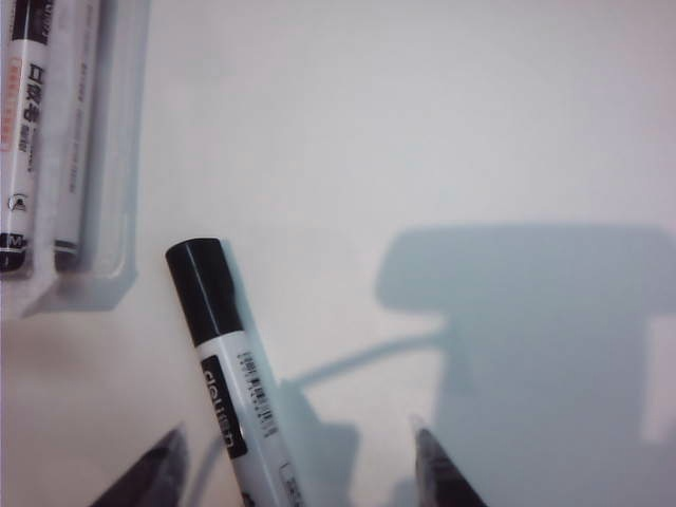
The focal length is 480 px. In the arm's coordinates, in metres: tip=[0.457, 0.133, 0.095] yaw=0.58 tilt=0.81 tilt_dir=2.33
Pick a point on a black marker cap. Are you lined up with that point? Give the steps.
Black marker cap: at (198, 266)
Spot straight below the gripper: (341, 418)
Gap right in the image ≈ -0.042 m
Gap up in the image ≈ 0.042 m
Image right, in the arm's axes = (cos(yaw), sin(yaw)) = (cos(0.58), sin(0.58)) = (0.836, 0.548)
Image up, in the arm's axes = (-sin(yaw), cos(yaw)) = (-0.548, 0.836)
Move = gap right * image right + gap up * image up = -0.042 * (0.836, 0.548) + 0.042 * (-0.548, 0.836) = (-0.058, 0.012) m
Goal = tip + move = (0.457, 0.133) + (-0.058, 0.012) = (0.399, 0.145) m
Distance to move = sqrt((-0.058)^2 + 0.012^2) = 0.059 m
Lined up (within 0.02 m)? 0.059 >= 0.02, so no
